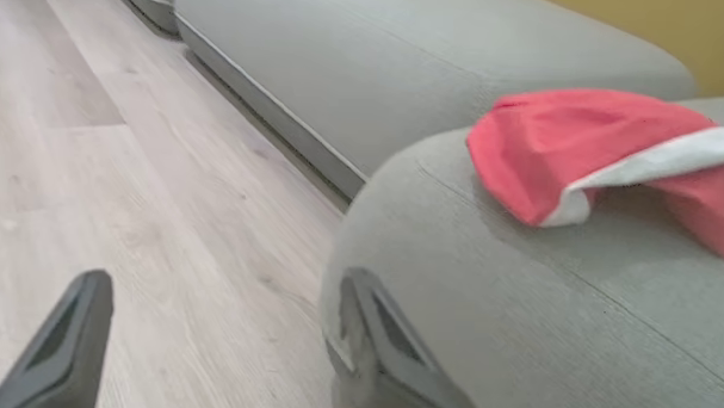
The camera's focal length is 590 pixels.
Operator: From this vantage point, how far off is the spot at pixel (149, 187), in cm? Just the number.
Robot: 103.8
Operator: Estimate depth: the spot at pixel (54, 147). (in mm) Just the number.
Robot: 1078
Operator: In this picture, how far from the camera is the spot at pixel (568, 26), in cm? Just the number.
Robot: 110.8
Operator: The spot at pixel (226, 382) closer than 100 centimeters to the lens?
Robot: Yes
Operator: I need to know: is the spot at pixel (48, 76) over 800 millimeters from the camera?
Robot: Yes
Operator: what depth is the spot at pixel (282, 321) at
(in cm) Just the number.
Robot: 82.6
